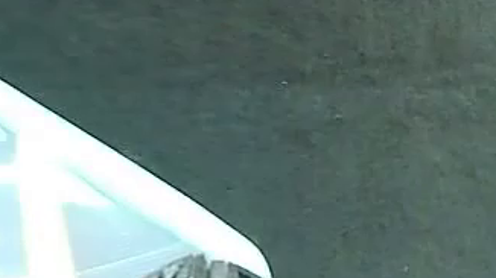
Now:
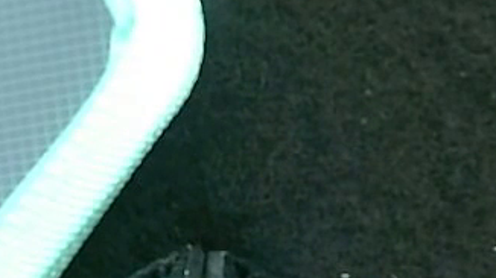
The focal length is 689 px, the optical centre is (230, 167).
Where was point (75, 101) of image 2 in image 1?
out of view
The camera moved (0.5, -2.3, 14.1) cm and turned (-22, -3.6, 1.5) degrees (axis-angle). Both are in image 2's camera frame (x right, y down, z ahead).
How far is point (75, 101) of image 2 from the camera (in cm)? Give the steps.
Same point in image 1: out of view, so can't triangulate
Estimated depth ≈ 13.2 cm
